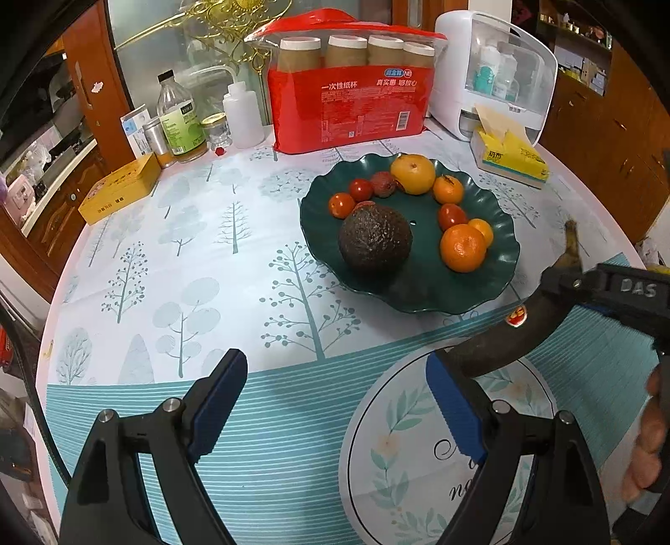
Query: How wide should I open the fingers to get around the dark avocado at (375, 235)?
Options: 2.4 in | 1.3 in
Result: 2.4 in
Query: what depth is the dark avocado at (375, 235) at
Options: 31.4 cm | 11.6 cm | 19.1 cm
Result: 19.1 cm
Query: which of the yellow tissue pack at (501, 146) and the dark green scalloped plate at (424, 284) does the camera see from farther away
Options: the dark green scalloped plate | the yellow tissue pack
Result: the yellow tissue pack
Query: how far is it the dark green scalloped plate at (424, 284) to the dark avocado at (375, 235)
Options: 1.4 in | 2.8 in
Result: 2.8 in
